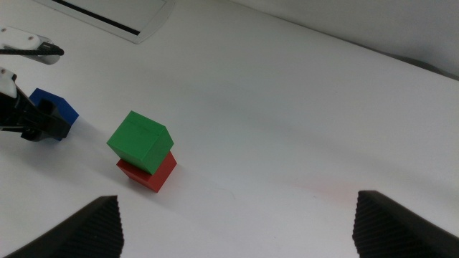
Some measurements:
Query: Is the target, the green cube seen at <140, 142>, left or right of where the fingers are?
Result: Left
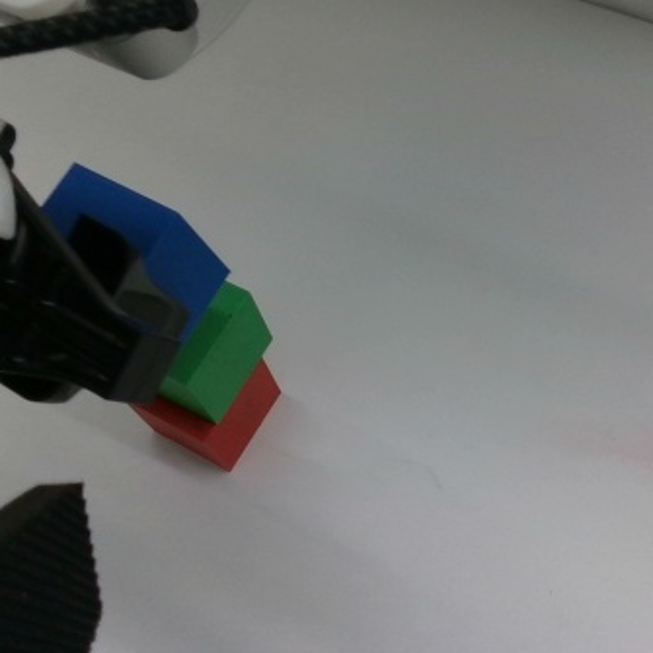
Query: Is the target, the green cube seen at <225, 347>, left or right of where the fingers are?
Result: Left
